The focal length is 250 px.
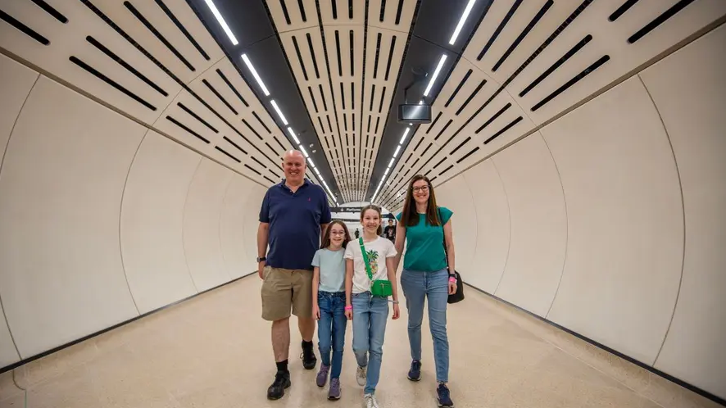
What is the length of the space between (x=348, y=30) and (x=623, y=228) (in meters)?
4.62

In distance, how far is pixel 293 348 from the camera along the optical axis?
3430 mm

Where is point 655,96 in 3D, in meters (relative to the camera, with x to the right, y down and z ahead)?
(2.86, -1.06, 2.47)

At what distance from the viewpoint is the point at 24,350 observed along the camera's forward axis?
105 inches

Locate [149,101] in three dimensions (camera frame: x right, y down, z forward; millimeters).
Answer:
(-3165, -1526, 3757)

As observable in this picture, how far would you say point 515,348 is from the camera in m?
3.38

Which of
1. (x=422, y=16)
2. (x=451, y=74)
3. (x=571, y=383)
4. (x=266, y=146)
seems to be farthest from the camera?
(x=266, y=146)

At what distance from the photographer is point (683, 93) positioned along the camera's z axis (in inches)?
89.3

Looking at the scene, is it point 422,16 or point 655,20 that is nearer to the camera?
point 655,20

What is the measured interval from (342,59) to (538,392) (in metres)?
5.57

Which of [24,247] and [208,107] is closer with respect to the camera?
[24,247]

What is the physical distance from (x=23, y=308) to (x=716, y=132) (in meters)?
6.88

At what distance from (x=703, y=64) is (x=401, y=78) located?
12.8ft

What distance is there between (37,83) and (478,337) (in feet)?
20.2

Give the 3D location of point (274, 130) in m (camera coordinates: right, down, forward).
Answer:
(-2.43, -2.00, 6.91)

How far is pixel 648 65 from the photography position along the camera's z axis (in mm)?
2439

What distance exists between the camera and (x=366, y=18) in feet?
12.7

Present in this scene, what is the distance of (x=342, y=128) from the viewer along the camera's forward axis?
8321 mm

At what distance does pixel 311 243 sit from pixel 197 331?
2.92 m

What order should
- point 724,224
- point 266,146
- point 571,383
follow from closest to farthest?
point 724,224
point 571,383
point 266,146

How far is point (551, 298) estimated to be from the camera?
3.99 metres

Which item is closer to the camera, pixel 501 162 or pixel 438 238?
pixel 438 238

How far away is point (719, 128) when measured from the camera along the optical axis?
209cm
